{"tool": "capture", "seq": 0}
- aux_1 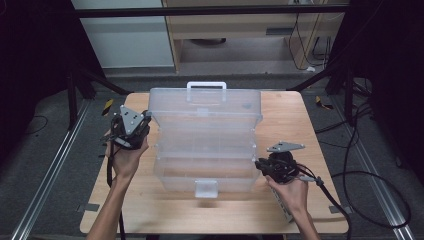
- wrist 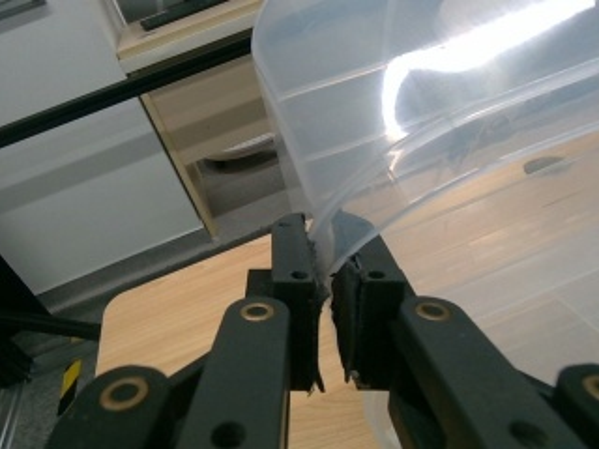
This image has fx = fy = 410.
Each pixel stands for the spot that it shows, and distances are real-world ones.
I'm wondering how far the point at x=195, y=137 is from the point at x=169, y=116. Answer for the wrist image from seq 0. Around 0.11 meters.
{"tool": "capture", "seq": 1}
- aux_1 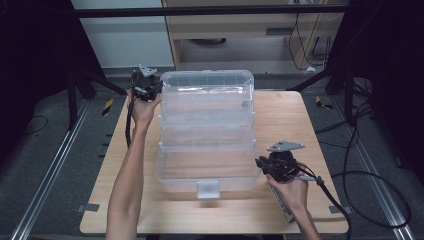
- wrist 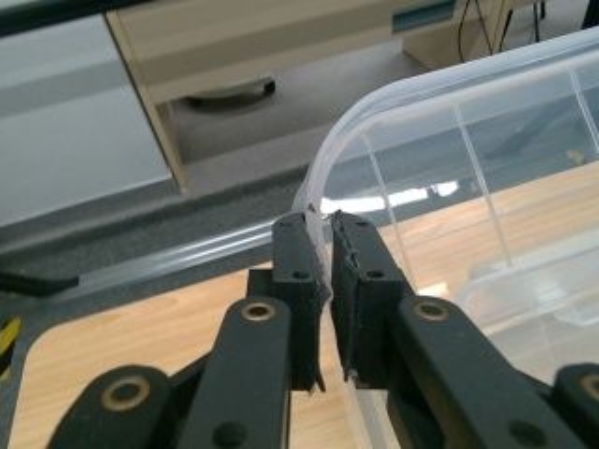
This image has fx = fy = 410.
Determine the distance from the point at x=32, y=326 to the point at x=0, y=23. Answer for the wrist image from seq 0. Around 0.86 meters.
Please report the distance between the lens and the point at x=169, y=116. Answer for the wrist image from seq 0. Around 1.31 meters.
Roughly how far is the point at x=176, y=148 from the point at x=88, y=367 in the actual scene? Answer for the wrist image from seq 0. Around 0.75 meters.
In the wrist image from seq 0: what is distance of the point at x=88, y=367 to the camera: Around 1.21 meters.
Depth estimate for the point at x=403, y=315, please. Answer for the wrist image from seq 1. Around 0.07 meters.
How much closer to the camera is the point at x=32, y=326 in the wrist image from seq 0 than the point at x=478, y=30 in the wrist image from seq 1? 0.29 meters.
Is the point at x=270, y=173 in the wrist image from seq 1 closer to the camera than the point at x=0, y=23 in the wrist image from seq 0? No.
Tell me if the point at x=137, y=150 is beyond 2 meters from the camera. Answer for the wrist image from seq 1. No.
